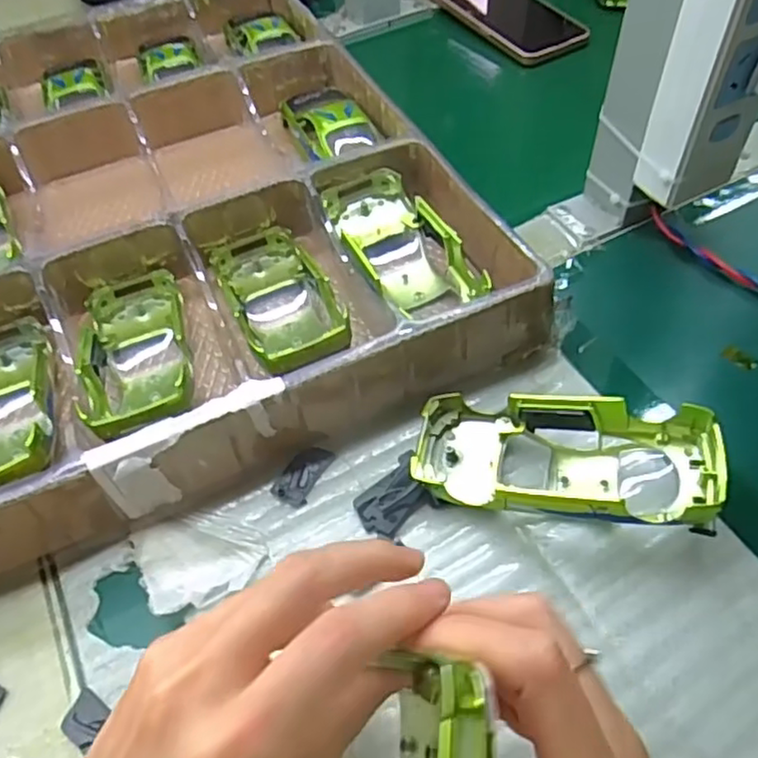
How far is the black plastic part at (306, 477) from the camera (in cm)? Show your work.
Edge pixels: (319, 447), (283, 502)
Real size ≈ 3.3 cm
Size in the image = sqrt((319 - 283)^2 + (502 - 447)^2) = 66 px
Focal length ≈ 660 px
Distance from the camera = focal length * real size / size in the image = 660 * 3.3 / 66 = 33.0 cm
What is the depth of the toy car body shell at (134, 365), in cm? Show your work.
Edge pixels: (132, 278), (132, 431)
Real size ≈ 8.2 cm
Size in the image = 431 - 278 = 153 px
Distance from the camera = focal length * real size / size in the image = 660 * 8.2 / 153 = 35.4 cm
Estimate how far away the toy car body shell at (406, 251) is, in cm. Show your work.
Edge pixels: (367, 173), (467, 302)
Real size ≈ 9.7 cm
Size in the image = sqrt((467 - 367)^2 + (302 - 173)^2) = 163 px
Distance from the camera = focal length * real size / size in the image = 660 * 9.7 / 163 = 39.3 cm
